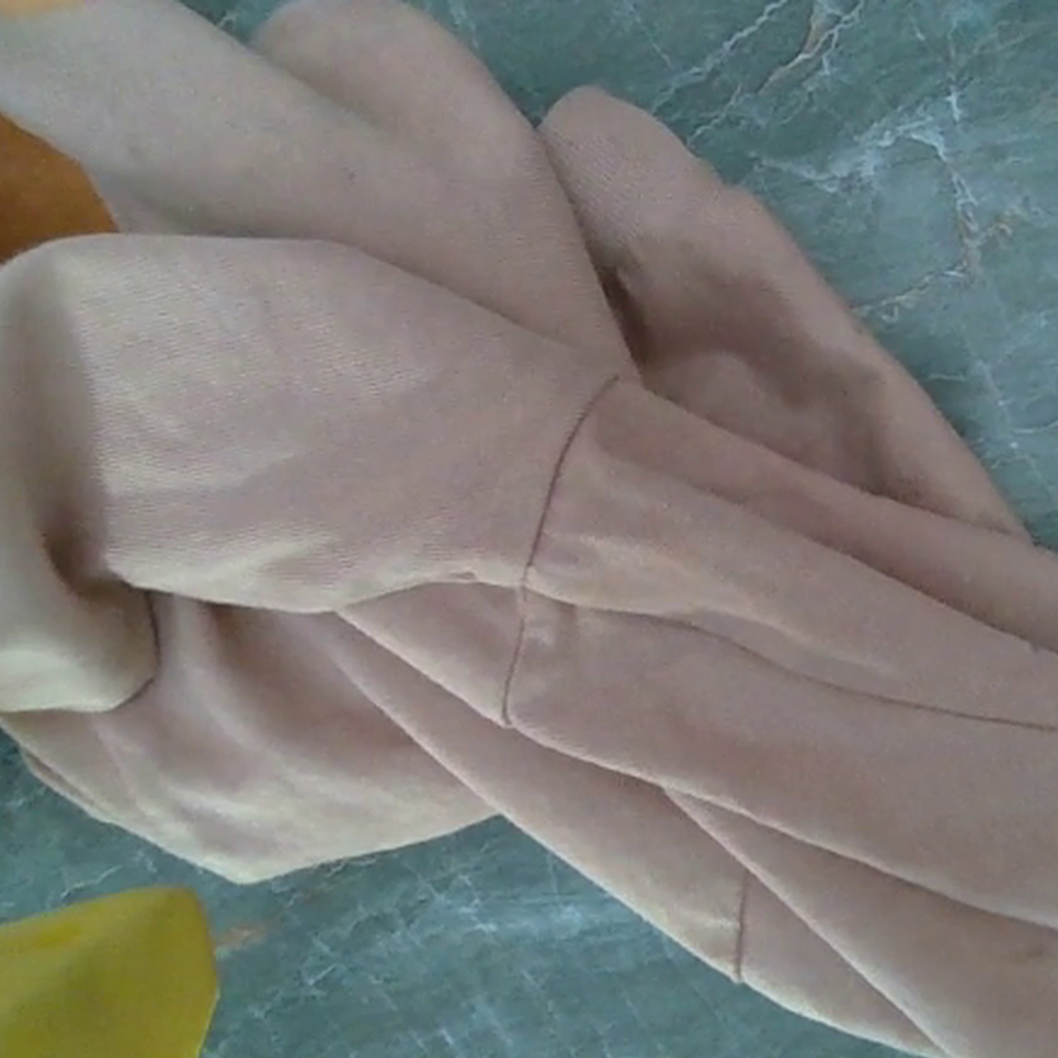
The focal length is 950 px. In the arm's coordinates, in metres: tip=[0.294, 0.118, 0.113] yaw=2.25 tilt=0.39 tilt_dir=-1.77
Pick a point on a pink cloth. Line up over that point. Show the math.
Pink cloth: at (379, 503)
Going straight down, the gripper lands at: (775, 729)
Offset right in the image ≈ -0.058 m
Offset up in the image ≈ 0.038 m
Image right, in the arm's axes = (cos(yaw), sin(yaw)) = (cos(2.25), sin(2.25)) = (-0.628, 0.778)
Image up, in the arm's axes = (-sin(yaw), cos(yaw)) = (-0.778, -0.628)
Move = offset right * image right + offset up * image up = -0.058 * (-0.628, 0.778) + 0.038 * (-0.778, -0.628) = (0.007, -0.069) m
Goal = tip + move = (0.294, 0.118) + (0.007, -0.069) = (0.301, 0.049) m
Length of the move = sqrt(0.007^2 + (-0.069)^2) = 0.069 m
Lined up already (within 0.02 m)? 0.069 >= 0.02, so no
